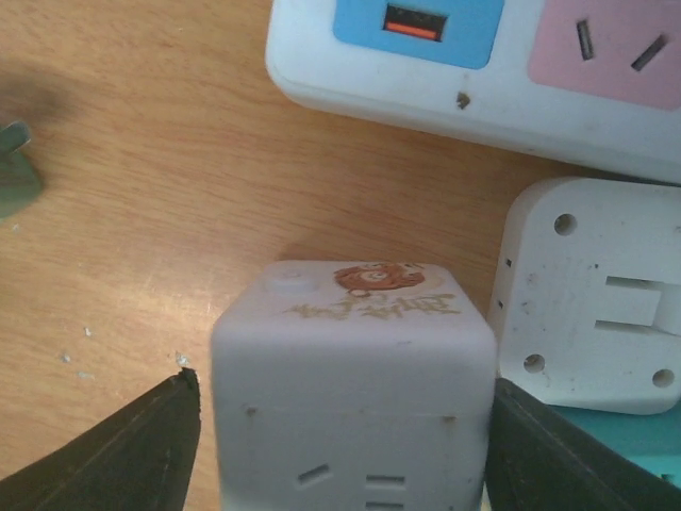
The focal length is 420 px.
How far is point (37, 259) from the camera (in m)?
0.137
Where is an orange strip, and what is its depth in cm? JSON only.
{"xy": [412, 31], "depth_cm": 8.7}
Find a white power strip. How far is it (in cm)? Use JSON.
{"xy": [585, 314], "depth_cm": 11.3}
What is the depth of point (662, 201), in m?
0.105
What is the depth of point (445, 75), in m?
0.089
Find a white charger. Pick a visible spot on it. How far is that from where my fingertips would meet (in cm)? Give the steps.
Where the fingertips would meet: at (340, 400), depth ≈ 9.5 cm
White charger: at (355, 367), depth ≈ 7.6 cm
Ahead = object depth - fingertip depth = 7.6 - 9.5 = -1.9 cm
Right of the fingertips ≈ 0.3 cm
Down from the fingertips ≈ -1.3 cm
Distance = sqrt(ahead^2 + right^2 + down^2) = sqrt((-1.9)^2 + 0.3^2 + (-1.3)^2) = 2.3 cm
